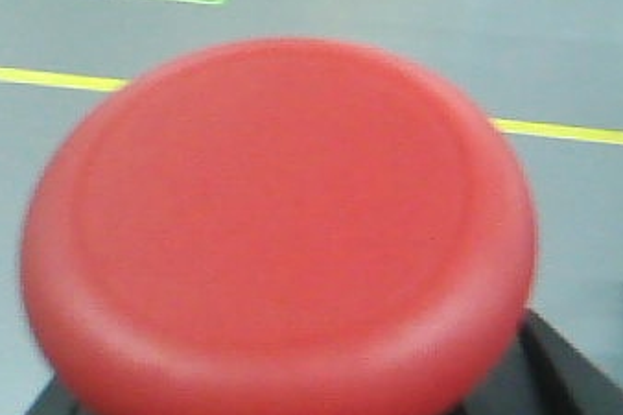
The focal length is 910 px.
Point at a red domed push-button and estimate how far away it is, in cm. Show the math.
Location: (279, 240)
Edges: (22, 261), (536, 243)
Size in pixels = √((536 − 22)² + (261 − 243)²) = 514 px
Actual size ≈ 4.3 cm
Distance = focal length × actual size / size in pixels = 910 × 4.3 / 514 = 7.6 cm
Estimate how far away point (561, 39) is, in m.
2.530
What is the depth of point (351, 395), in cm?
6.8
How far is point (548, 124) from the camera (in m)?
2.133
